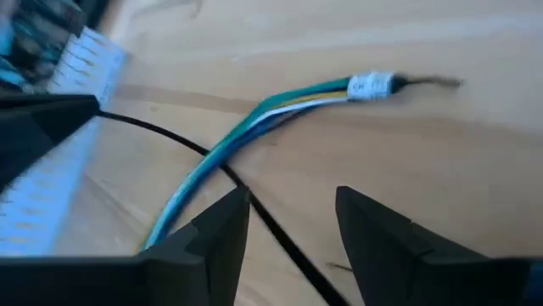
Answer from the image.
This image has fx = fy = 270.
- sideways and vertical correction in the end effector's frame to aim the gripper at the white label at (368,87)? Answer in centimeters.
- You'd move 3.5 cm right and 3.9 cm up.
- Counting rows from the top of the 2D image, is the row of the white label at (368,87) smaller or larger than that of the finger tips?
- The row number is smaller for the white label at (368,87).
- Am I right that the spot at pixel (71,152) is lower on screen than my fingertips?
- No.
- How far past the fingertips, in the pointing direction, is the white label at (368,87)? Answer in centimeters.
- Roughly 3.4 cm.
